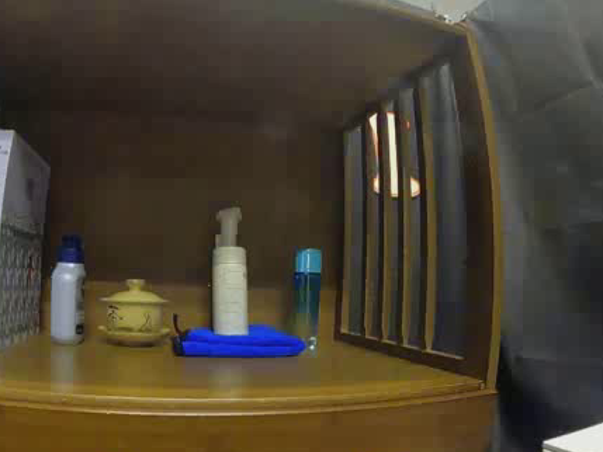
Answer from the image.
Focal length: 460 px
Input: Which one is closer to the lens, the surface at (464, 122) or the surface at (378, 215), in this image?
Output: The surface at (464, 122).
Input: depth of the surface at (565, 173)
Output: 0.989 m.
Input: Is the surface at (384, 90) farther from the camera than the surface at (492, 56)?
Output: No.
Input: Checking: how far is the surface at (401, 198) from the surface at (384, 90)?
Output: 0.164 m.
Input: Measure the straight-line distance from the surface at (492, 56) to the surface at (565, 173).
Output: 0.505 m.
Input: Give the depth of the surface at (363, 308) relative to the camera.
Output: 0.583 m.
